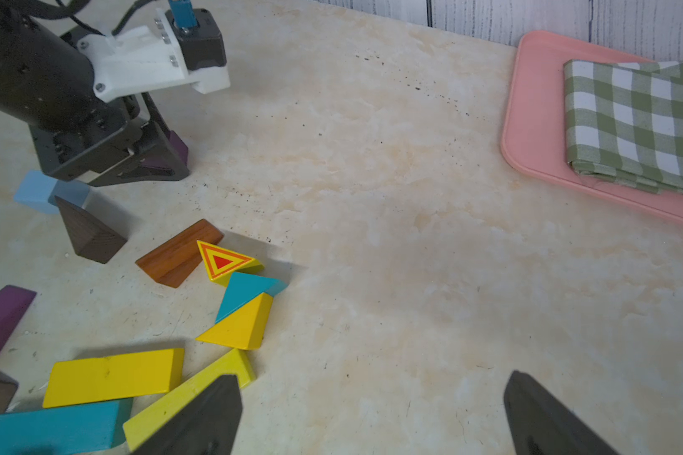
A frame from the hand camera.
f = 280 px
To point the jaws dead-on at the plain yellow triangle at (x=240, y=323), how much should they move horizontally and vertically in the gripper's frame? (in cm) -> left 10.7 centimetres / down 7.7 centimetres
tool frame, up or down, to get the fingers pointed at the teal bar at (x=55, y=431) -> down
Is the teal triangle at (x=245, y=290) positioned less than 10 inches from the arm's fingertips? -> yes
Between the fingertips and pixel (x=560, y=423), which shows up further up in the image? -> the fingertips
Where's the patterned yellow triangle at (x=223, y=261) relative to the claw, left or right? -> left
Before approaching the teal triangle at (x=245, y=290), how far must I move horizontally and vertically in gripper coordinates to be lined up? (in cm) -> left 10.8 centimetres / down 6.1 centimetres
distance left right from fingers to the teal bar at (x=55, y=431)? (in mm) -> left 237 millimetres
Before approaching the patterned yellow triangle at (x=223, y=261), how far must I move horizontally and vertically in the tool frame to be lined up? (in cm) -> left 13.0 centimetres / down 4.5 centimetres
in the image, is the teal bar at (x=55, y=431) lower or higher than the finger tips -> lower
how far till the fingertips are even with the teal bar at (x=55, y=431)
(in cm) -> 5.4 centimetres
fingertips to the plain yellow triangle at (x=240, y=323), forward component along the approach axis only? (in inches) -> 3.9 inches
